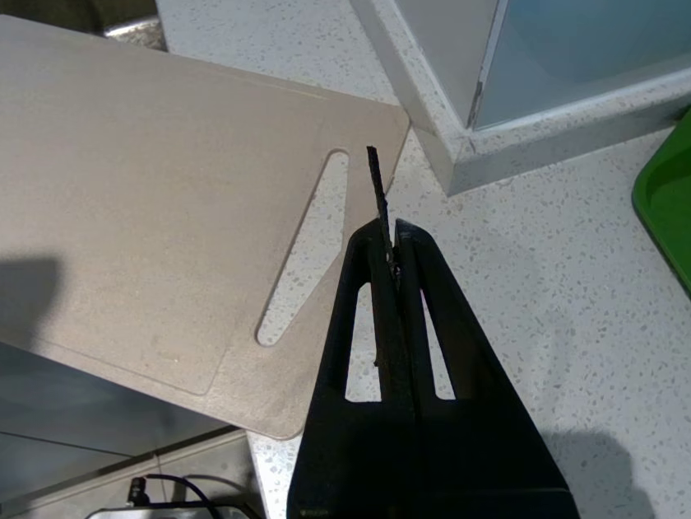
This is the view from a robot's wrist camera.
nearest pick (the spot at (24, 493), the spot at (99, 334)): The spot at (99, 334).
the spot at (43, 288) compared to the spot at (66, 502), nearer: The spot at (43, 288).
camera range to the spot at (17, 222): 0.360 meters.
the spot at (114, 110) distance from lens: 0.394 meters.
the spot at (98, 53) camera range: 0.417 meters.
